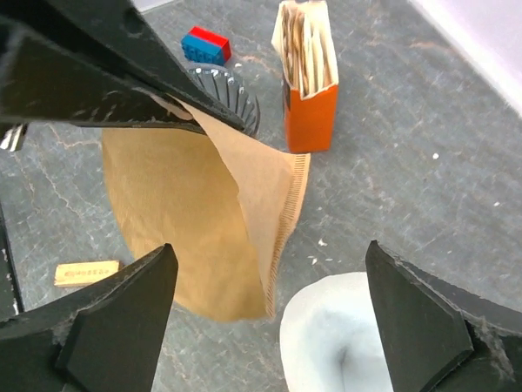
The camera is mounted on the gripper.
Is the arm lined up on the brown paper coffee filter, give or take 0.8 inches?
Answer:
no
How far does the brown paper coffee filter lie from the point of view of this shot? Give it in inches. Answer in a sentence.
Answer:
The distance between the camera and the brown paper coffee filter comes out to 7.3 inches.
